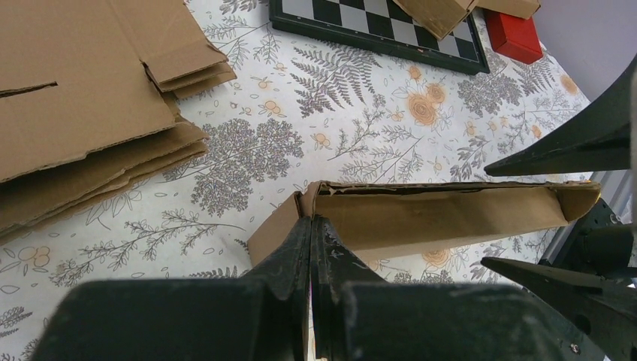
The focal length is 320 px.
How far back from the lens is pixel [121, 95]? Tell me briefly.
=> From where the picture was taken, pixel [121, 95] is about 0.245 m away.
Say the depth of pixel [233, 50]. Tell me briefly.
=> The distance from the camera to pixel [233, 50] is 0.329 m.
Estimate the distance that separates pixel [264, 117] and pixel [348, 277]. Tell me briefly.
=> Pixel [348, 277] lies at a distance from pixel [264, 117] of about 0.259 m.
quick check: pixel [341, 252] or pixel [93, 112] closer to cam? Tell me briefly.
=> Between pixel [341, 252] and pixel [93, 112], the lens is nearest to pixel [341, 252].
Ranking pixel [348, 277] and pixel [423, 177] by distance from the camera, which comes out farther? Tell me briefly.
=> Of pixel [348, 277] and pixel [423, 177], the one with the larger depth is pixel [423, 177].
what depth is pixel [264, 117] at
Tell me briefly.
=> Measured from the camera, pixel [264, 117] is 0.316 m away.
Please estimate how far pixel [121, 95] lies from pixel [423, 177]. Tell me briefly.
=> In the real scene, pixel [121, 95] and pixel [423, 177] are separated by 0.301 m, point to point.
